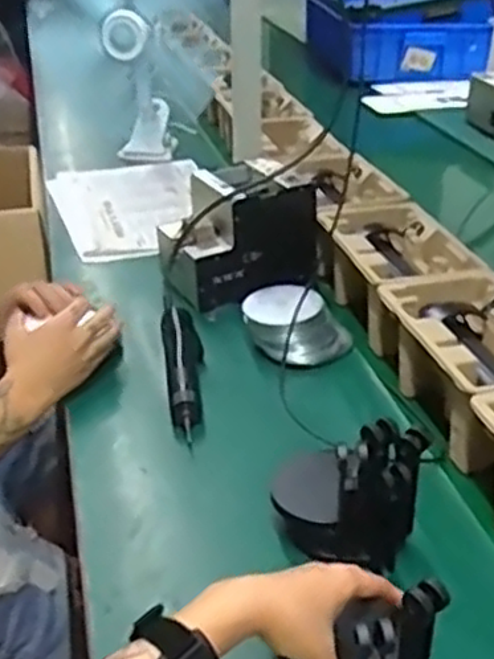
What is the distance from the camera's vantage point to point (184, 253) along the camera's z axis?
107.9 cm

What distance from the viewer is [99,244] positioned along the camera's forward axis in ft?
4.296

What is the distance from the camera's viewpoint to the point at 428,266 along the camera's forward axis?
1008mm

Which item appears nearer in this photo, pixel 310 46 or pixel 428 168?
pixel 428 168

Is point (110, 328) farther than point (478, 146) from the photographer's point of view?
No

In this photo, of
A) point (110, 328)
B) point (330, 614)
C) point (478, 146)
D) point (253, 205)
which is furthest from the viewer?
point (478, 146)

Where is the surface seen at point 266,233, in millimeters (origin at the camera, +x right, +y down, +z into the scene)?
(26, -123, 1072)

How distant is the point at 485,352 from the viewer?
88.5 cm

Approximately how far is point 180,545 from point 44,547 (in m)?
0.333

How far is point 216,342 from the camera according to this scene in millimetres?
1007

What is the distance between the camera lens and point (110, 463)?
2.704 feet

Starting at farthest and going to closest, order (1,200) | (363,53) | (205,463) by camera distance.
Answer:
(363,53), (1,200), (205,463)

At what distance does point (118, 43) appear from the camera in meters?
1.530

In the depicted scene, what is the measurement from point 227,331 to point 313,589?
50.9cm

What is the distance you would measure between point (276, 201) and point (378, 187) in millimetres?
203

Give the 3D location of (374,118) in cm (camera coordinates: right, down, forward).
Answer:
(30.4, -50.5, 199.5)

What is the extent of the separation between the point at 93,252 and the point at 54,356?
0.406 meters

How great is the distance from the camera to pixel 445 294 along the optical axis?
0.932m

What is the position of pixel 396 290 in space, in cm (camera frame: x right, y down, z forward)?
(16.6, -4.3, 91.8)

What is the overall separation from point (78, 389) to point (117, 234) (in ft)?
1.568

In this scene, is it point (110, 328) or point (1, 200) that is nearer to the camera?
point (110, 328)

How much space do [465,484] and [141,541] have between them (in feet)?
1.029

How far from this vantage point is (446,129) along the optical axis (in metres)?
1.866
